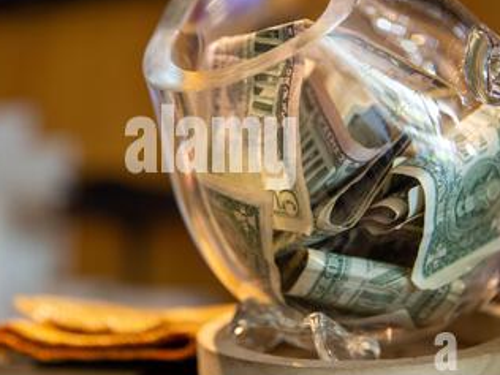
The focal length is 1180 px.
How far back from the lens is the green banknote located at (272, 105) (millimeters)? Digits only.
636

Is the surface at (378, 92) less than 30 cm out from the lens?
No.

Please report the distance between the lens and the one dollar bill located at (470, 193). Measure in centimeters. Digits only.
64.6

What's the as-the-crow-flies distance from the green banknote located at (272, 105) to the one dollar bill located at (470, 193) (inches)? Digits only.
4.7

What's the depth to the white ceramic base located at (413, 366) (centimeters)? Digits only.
61.4

